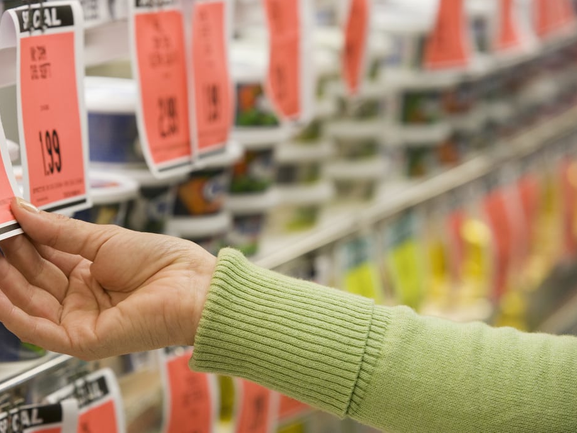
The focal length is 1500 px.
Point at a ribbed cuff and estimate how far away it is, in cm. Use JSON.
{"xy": [289, 335], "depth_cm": 117.1}
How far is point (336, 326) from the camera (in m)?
1.190
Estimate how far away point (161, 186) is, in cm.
137.9
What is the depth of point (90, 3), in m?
1.213
